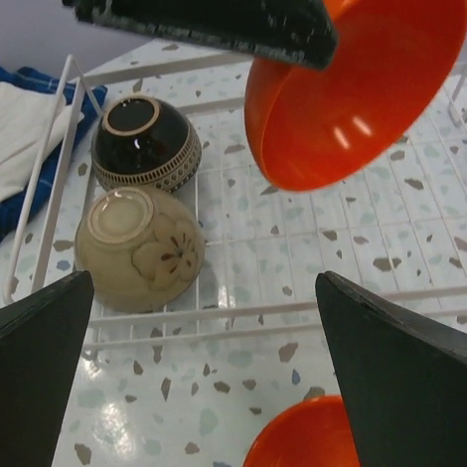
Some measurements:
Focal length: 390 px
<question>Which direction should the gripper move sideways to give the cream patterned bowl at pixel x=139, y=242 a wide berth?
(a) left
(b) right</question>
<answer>b</answer>
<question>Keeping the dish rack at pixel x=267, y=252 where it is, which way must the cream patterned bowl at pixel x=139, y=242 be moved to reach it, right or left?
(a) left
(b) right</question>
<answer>b</answer>
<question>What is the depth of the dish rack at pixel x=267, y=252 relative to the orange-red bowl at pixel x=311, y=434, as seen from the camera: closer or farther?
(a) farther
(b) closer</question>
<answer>a</answer>
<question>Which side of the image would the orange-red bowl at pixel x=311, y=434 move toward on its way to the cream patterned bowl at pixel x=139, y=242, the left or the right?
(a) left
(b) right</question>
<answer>a</answer>
